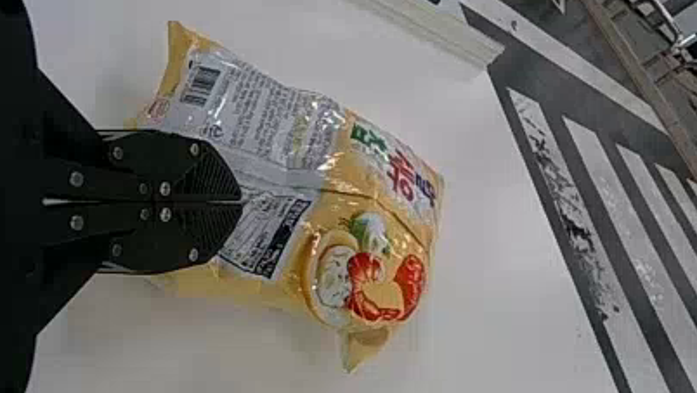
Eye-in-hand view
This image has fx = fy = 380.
Looking at this photo, what's the depth of the spot at pixel (690, 305)? Answer in m. Leave out the unit. 2.66
Looking at this photo, what's the depth of the spot at pixel (375, 364)? Answer in m. Leave out the unit. 0.27
Looking at this photo, what's the depth of the spot at pixel (597, 243)? Answer in m. Leave out the unit. 2.30
Looking at this photo, what's the depth of the spot at pixel (694, 262)? Answer in m. Leave out the unit. 3.16
Looking at this photo, what's the depth of the spot at pixel (571, 109)? Answer in m. Leave out the unit. 3.25
Looking at this photo, what's the depth of the spot at pixel (129, 66)? Answer in m. Leave out the unit. 0.28
dist the spot at pixel (129, 66) to the spot at pixel (635, 106)? Answer in m. Leave out the unit. 6.08
Say whether the spot at pixel (635, 106) is located less than 10 metres from the camera that shot this. Yep.
